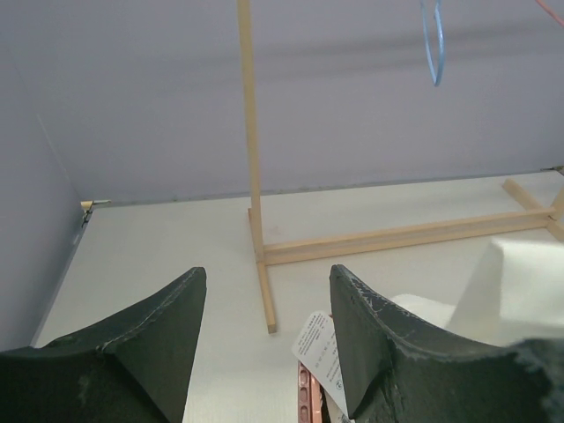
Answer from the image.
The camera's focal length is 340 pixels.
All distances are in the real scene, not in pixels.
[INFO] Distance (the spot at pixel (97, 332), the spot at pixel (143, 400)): 2 cm.
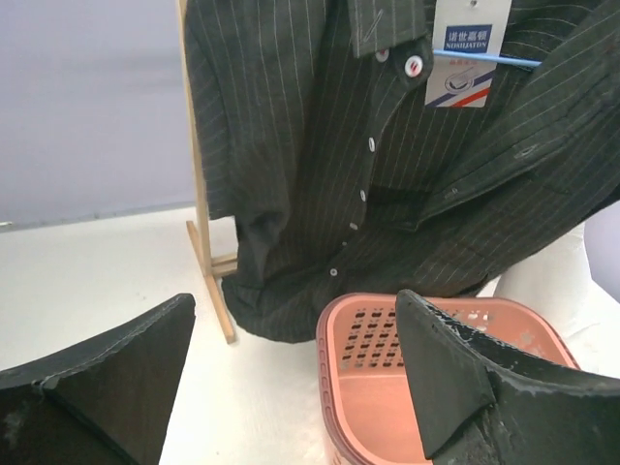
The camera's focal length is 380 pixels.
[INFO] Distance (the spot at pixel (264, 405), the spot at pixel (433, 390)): 47 cm.
